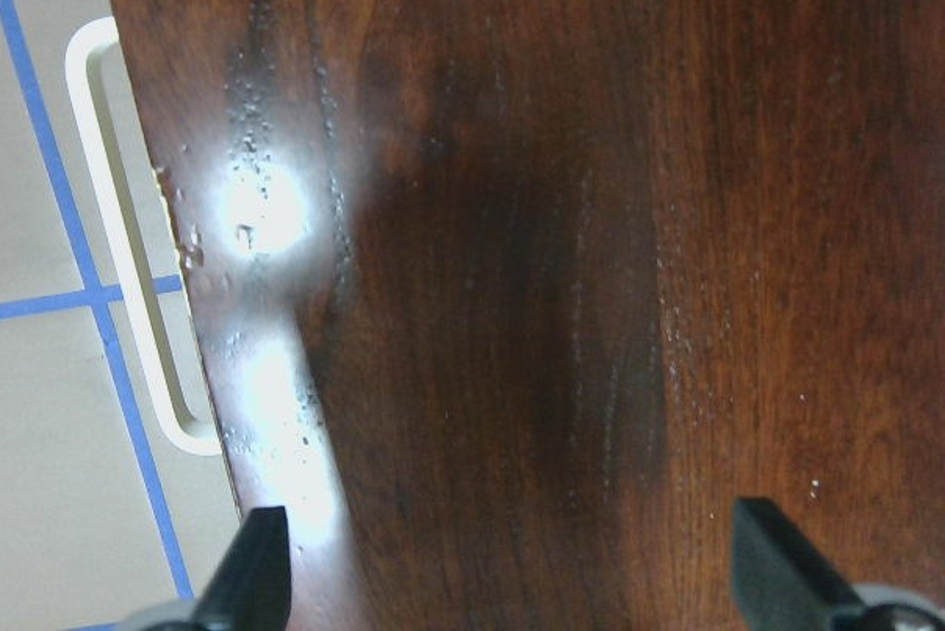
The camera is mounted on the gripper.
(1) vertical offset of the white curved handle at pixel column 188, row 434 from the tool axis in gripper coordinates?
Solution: 2.6 centimetres down.
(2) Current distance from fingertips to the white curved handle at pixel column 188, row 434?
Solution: 17.1 centimetres.
